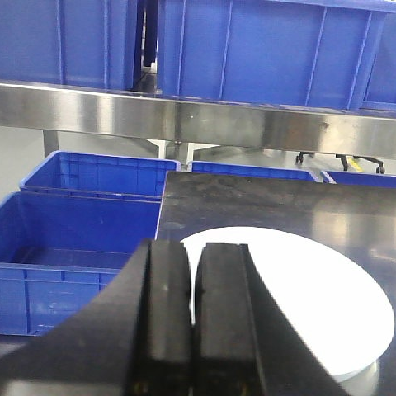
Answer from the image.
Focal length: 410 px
Is the pale glossy round plate located at (x=317, y=305) out past 45 cm from the camera? Yes or no?
=> No.
What distance is there between the pale glossy round plate located at (x=317, y=305) and the spot at (x=62, y=341)? Reply in plain English.
=> It comes to 31.7 cm.
What's the spatial distance between the spot at (x=215, y=107) and the spot at (x=93, y=239)? Reply in plain English.
=> That's roughly 70.0 cm.
the camera and the spot at (x=235, y=144) more than 34 cm apart? Yes or no?
=> Yes.
depth of the spot at (x=215, y=107)
Reply in plain English.
=> Approximately 57.9 cm.
For the spot at (x=162, y=42) and the spot at (x=204, y=347), which is farther from the camera? Reply in plain English.
=> The spot at (x=162, y=42) is the more distant one.
Does the spot at (x=93, y=239) or the spot at (x=62, y=341) sit farther from the camera? Reply in plain English.
=> The spot at (x=93, y=239) lies farther out.
Where along the depth axis is the spot at (x=222, y=93), counting from the camera? Reply in plain English.
=> Roughly 59.9 cm.
